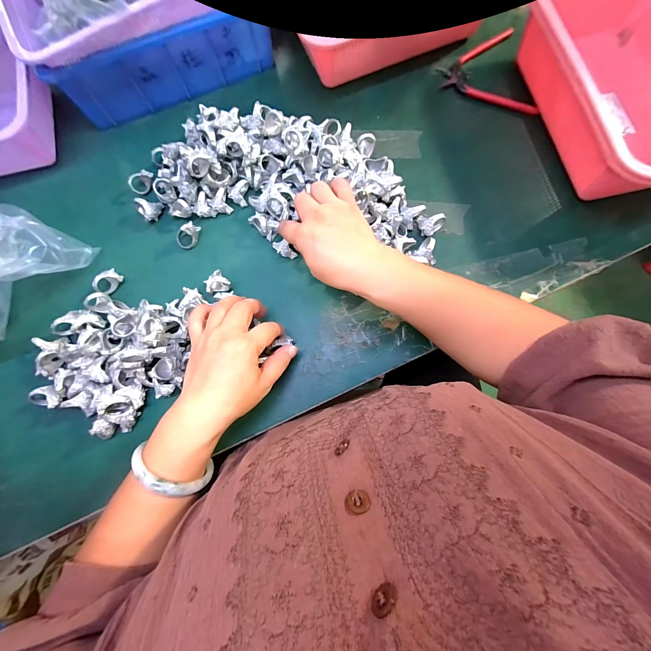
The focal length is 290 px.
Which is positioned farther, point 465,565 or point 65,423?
point 65,423

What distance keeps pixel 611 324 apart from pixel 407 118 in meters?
0.35

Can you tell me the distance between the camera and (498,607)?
0.11 meters

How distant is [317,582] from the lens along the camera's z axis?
5.45 inches

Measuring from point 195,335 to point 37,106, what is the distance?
14.86 inches

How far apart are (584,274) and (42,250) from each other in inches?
24.61

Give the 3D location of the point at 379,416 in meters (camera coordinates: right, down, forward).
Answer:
(0.038, 0.065, 0.204)

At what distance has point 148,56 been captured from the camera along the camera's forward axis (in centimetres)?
35.8

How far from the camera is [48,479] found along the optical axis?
0.32 m

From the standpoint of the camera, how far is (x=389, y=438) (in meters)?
0.19

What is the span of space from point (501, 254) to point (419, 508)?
0.33 m

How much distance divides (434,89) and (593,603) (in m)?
0.53

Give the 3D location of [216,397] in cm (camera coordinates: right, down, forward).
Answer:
(-9.3, 6.1, 24.6)

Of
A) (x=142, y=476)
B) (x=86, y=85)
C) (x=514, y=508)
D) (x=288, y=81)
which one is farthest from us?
(x=288, y=81)

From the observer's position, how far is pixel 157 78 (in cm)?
38.3

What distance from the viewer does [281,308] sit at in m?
0.36

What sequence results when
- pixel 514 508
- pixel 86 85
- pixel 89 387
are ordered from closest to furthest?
1. pixel 514 508
2. pixel 89 387
3. pixel 86 85

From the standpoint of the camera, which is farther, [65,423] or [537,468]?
[65,423]

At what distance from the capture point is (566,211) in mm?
370

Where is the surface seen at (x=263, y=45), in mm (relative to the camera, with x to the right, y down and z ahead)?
(-85, -384, 396)

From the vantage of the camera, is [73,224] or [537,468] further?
[73,224]

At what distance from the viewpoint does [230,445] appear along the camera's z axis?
32.0cm

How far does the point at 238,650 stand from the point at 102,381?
29.1 cm
